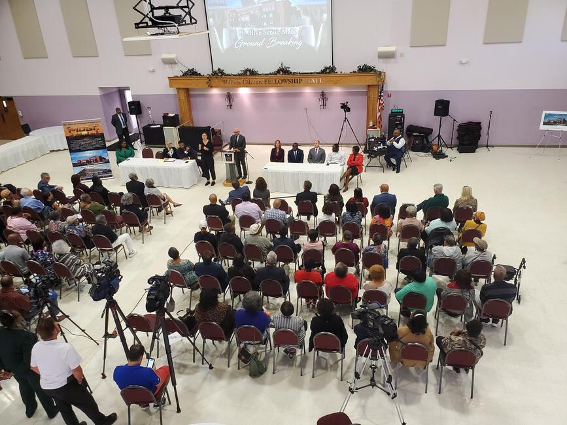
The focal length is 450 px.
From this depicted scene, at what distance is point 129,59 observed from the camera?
1603cm

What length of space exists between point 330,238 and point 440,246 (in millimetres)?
2740

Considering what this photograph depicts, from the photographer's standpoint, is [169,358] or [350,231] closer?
[169,358]

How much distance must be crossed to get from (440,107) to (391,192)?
413cm

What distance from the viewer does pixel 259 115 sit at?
15.7 meters

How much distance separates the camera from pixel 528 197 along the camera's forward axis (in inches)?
414

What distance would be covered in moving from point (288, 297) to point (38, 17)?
15019 millimetres

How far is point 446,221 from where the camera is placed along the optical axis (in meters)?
7.35

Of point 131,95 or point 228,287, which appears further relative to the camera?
point 131,95

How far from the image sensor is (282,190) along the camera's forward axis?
11.6 meters

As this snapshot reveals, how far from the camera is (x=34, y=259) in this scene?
7590 millimetres

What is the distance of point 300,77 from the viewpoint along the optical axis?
14188mm

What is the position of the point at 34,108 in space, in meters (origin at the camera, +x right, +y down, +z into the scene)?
(-9.73, -4.07, 17.53)

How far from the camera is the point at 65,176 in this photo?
14047mm

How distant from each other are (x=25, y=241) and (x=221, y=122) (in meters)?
8.84

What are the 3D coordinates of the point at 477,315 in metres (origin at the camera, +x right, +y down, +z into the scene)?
(2.75, 1.46, 6.37)

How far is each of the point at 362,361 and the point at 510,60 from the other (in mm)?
11372

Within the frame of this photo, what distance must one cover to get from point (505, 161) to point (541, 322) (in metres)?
7.80

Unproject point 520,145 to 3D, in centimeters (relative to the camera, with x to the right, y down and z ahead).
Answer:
(748, -211, 1414)

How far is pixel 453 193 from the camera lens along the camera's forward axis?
36.1 ft

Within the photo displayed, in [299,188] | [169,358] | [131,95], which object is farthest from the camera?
[131,95]

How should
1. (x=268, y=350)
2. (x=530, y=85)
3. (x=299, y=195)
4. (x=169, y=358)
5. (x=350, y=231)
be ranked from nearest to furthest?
(x=169, y=358) < (x=268, y=350) < (x=350, y=231) < (x=299, y=195) < (x=530, y=85)
